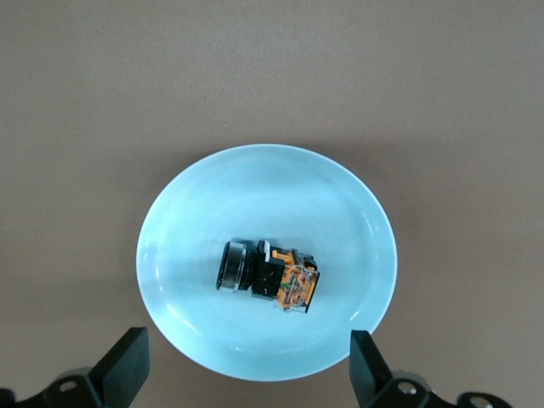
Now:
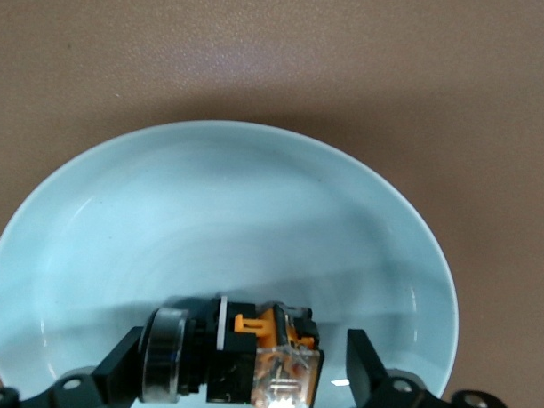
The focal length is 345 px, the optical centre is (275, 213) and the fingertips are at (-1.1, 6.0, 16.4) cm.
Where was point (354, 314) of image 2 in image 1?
[339, 259]
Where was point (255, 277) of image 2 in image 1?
[284, 232]
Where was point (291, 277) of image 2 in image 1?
[304, 235]
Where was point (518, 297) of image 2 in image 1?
[436, 262]
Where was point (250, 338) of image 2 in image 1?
[281, 261]
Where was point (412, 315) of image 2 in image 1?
[374, 261]
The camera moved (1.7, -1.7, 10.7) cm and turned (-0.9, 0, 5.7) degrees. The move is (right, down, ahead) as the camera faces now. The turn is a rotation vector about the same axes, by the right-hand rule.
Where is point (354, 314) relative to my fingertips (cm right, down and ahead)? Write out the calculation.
Match in image 1: (339, 259)
Lens distortion: small
Without the rotation = (339, 259) rotated by (0.9, 0, -5.7) degrees = (343, 247)
Parallax in y = 247 - 314 = -67 px
Pixels from centre = 247 - 213 = 34 px
Depth = (focal length × move down - pixels from centre × move ahead) / parallax = (345 × (-1.7) - 34 × 10.7) / (-67) = (-586.5 - 363.8) / (-67) = -950.3 / (-67) = 14.2 cm
Right of the camera = (x - centre x) × depth / focal length = (354 - 275) × 14.2 / 345 = 3.3 cm
Down from the camera = (y - centre y) × depth / focal length = (314 - 213) × 14.2 / 345 = 4.2 cm
From the fingertips = (right, down, depth) - fingertips = (3.3, 4.2, 14.2) - (-1.1, 6.0, 16.4) = (4.4, -1.8, -2.2) cm
Would the fingertips close on that exact spot? no
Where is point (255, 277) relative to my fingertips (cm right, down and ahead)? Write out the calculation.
Match in image 1: (284, 232)
Lens distortion: small
Without the rotation = (284, 232) rotated by (0.9, 0, -5.7) degrees = (286, 226)
Parallax in y = 226 - 277 = -51 px
Pixels from centre = 226 - 213 = 13 px
Depth = (focal length × move down - pixels from centre × move ahead) / parallax = (345 × (-1.7) - 13 × 10.7) / (-51) = (-586.5 - 139.1) / (-51) = -725.6 / (-51) = 14.2 cm
Right of the camera = (x - centre x) × depth / focal length = (255 - 275) × 14.2 / 345 = -0.8 cm
Down from the camera = (y - centre y) × depth / focal length = (277 - 213) × 14.2 / 345 = 2.6 cm
From the fingertips = (right, down, depth) - fingertips = (-0.8, 2.6, 14.2) - (-1.1, 6.0, 16.4) = (0.3, -3.4, -2.2) cm
Would the fingertips close on that exact spot? no
